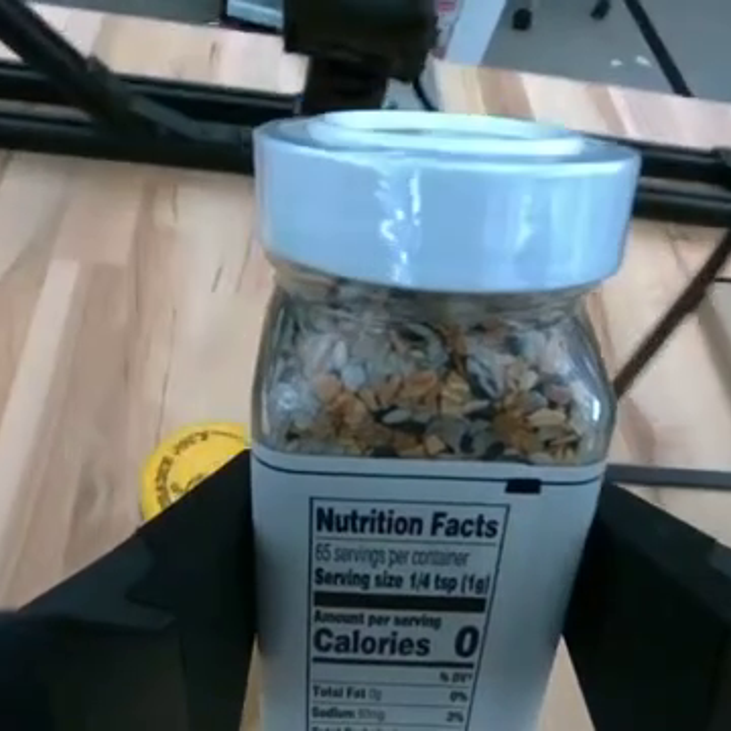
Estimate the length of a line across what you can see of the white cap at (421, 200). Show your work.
Actual size ≈ 4.0 cm
Edges: (256, 188), (627, 216)
Size in the image = sqrt((627 - 256)^2 + (216 - 188)^2) = 372 px
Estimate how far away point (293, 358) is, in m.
0.076
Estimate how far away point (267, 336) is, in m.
0.081
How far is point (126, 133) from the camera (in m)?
0.444
